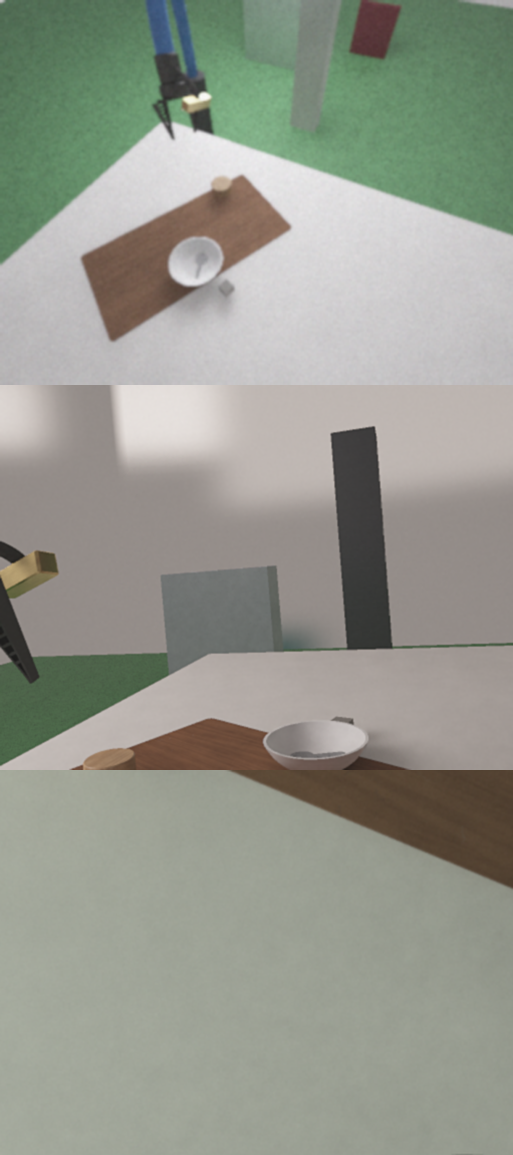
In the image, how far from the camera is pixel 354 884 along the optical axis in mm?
233

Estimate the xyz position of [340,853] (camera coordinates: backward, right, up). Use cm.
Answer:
(-23.0, 3.0, 3.8)

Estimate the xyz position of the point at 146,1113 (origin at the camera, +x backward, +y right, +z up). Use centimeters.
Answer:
(-22.3, -3.7, -5.2)

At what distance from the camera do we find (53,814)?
20.5 centimetres

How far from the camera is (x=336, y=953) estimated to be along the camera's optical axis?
0.234m

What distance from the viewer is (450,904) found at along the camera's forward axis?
0.800 ft

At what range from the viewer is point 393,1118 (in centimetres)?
24.8

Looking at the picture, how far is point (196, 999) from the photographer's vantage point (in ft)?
0.732

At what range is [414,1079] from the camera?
0.249 meters

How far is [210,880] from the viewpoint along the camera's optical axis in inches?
8.65

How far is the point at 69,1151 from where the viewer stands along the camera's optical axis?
21.8cm

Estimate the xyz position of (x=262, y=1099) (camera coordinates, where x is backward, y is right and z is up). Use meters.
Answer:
(-0.233, 0.002, -0.049)

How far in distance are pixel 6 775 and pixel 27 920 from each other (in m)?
0.043
